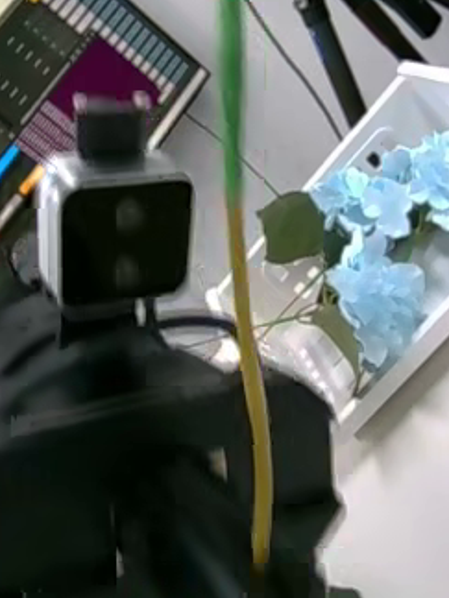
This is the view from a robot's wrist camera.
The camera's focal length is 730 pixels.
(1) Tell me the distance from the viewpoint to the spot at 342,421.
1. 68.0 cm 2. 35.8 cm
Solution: 1. 68.0 cm
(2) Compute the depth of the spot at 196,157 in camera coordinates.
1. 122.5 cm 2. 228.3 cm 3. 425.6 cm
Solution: 2. 228.3 cm
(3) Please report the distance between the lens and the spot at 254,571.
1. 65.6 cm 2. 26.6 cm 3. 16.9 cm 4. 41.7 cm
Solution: 3. 16.9 cm
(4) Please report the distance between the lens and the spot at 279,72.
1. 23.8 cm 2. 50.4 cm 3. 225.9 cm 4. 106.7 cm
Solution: 3. 225.9 cm
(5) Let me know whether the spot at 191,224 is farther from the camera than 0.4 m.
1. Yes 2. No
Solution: 2. No
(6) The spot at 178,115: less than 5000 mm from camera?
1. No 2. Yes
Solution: 2. Yes
